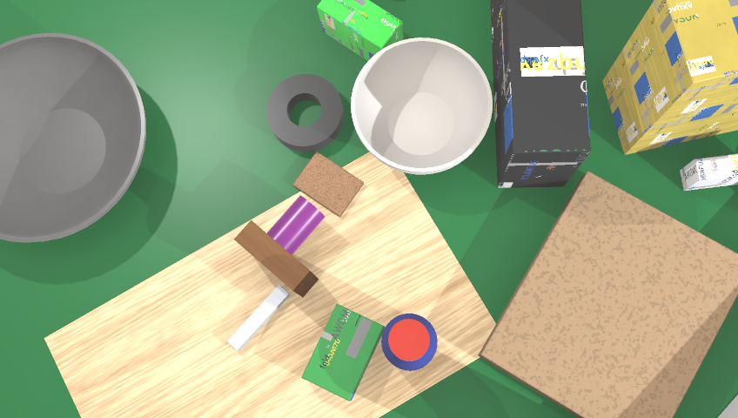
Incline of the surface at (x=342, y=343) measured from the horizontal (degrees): 0 deg
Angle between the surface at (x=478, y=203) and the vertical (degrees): 90 deg
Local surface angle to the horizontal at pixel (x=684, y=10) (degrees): 0 deg
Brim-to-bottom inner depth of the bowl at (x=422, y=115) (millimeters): 53 mm
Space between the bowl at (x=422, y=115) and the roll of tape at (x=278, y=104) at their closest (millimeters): 21 mm
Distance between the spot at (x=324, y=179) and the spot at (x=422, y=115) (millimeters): 108 mm
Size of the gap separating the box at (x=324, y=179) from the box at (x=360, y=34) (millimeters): 99 mm
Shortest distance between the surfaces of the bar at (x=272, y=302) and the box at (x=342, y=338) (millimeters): 44 mm
